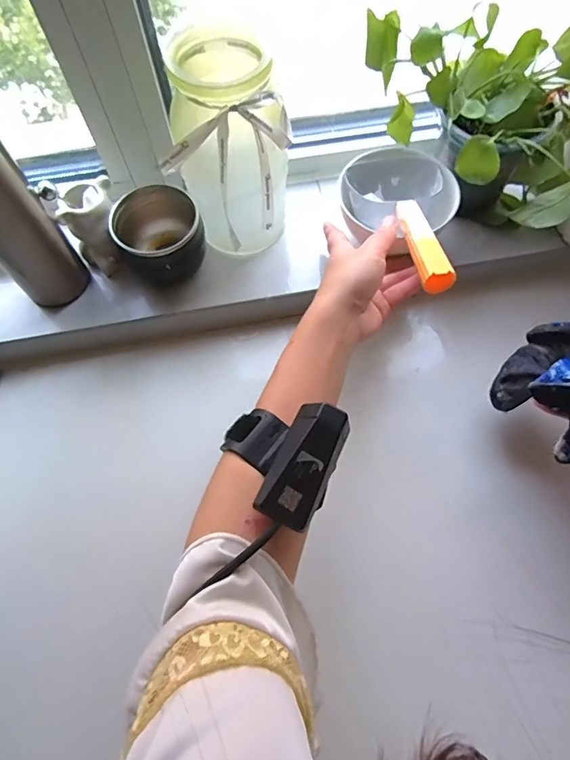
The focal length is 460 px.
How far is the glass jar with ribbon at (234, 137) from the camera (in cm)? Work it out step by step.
Opposite edges: (229, 21), (223, 253)
Real size ≈ 20.6 cm
Size in pixels = sqrt((229 - 223)^2 + (253 - 21)^2) = 232 px
Distance from the camera = focal length * real size / size in pixels = 460 * 20.6 / 232 = 40.8 cm
